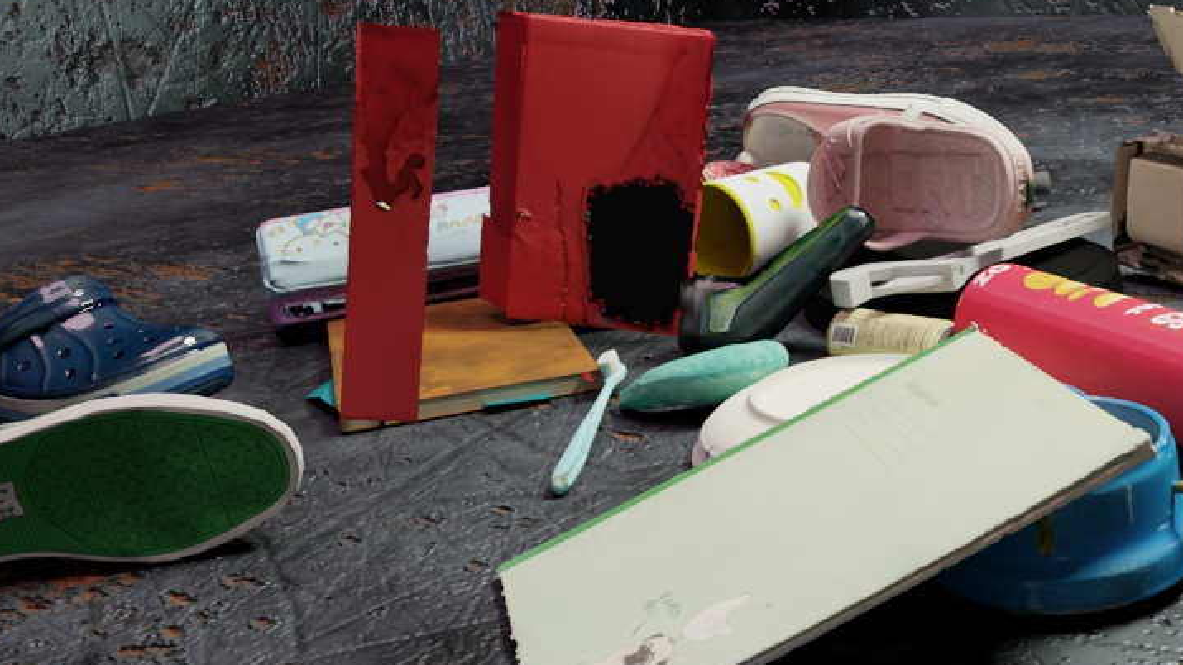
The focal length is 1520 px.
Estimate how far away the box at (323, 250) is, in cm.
116.3
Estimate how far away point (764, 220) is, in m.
1.162
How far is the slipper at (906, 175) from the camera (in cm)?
105.3
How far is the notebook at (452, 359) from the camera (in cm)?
102.8
